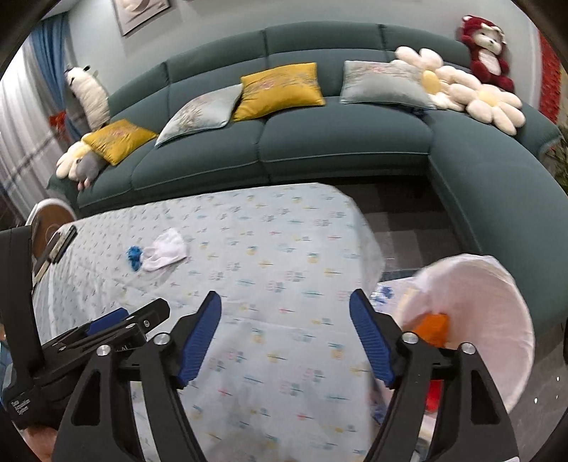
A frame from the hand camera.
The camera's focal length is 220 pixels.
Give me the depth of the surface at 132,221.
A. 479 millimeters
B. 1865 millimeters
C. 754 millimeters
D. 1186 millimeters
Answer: A.
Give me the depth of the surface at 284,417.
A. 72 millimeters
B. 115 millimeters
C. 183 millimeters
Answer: C.
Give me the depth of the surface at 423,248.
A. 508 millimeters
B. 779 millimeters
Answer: B.
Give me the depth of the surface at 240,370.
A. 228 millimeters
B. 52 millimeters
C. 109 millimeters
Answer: A.
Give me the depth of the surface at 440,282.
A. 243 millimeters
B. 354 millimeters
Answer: A.
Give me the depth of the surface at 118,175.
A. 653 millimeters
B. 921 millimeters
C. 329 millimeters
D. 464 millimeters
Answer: B.
